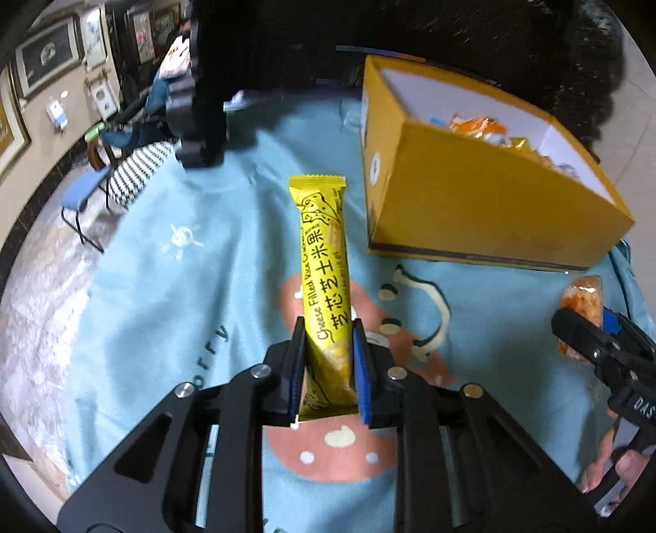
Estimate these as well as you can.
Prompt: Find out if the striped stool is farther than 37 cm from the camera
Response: yes

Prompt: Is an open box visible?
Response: yes

